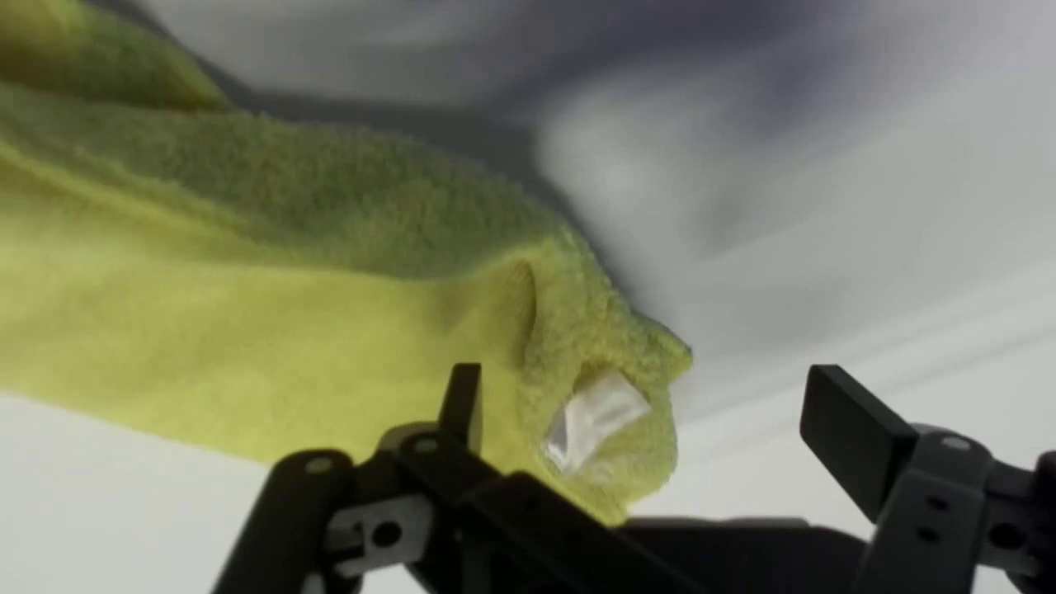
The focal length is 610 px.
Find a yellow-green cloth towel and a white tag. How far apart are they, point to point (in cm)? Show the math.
Yellow-green cloth towel: at (261, 266), depth ≈ 15.2 cm
White tag: at (606, 405), depth ≈ 17.5 cm
Difference across the image ≈ 9.7 cm
Depth difference = 17.5 - 15.2 = 2.3 cm
Total distance = √(difference across the image² + depth difference²) = √(9.7² + 2.3²) = 10.0 cm
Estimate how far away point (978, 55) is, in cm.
16.5
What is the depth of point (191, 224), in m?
0.14
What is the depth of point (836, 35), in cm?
15.6
